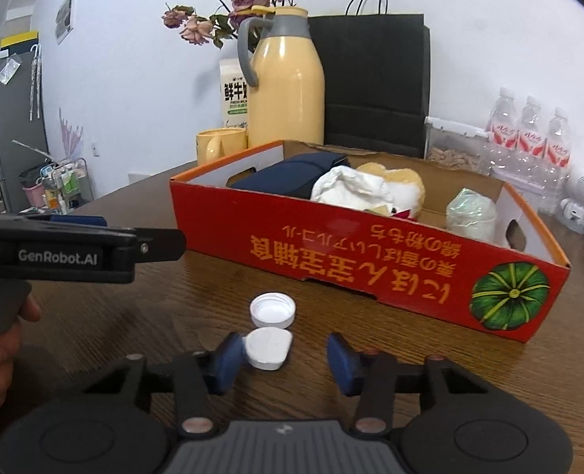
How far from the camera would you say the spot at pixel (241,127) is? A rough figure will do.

61 cm

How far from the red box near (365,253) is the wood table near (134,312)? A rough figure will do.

17 cm

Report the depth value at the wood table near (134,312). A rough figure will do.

20 cm

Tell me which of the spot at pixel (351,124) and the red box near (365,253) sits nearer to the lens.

the red box near (365,253)

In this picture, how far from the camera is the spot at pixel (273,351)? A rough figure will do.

15 cm

